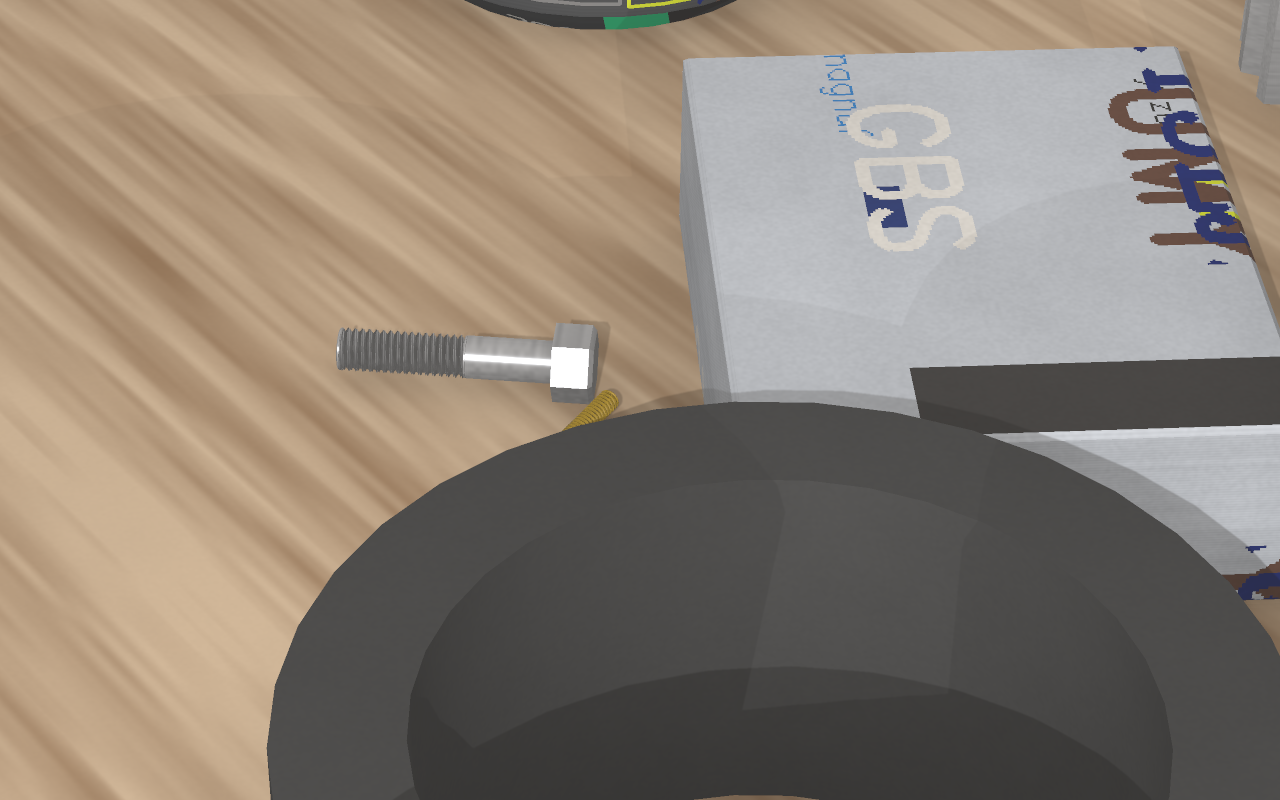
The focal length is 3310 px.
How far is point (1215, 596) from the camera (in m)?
0.345
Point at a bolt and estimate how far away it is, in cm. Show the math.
Pixel: (482, 357)
Endpoints: (336, 348), (597, 365)
Span in pixels = √((597 - 336)² + (365 - 348)²) = 262 px
Real span ≈ 3.6 cm
Depth = focal length · real span / span in pixels = 3310 · 3.6 / 262 = 45.5 cm
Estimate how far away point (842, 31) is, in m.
0.523
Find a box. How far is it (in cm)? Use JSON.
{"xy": [994, 267], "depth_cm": 42.5}
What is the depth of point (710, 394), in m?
0.435
